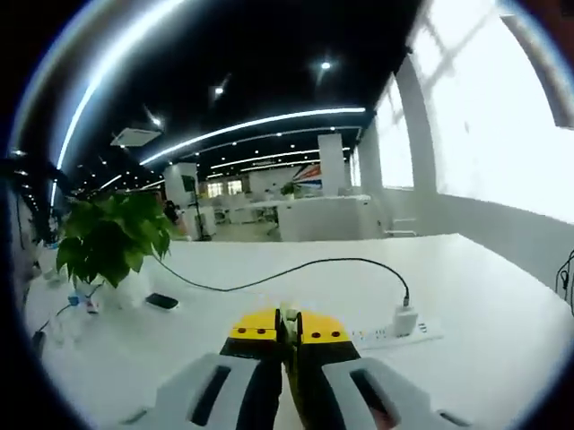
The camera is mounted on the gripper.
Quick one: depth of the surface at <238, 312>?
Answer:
That's 37.4 cm.
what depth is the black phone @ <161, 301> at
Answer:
Close to 36.3 cm.
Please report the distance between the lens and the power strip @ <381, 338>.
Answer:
Its depth is about 25.9 cm.
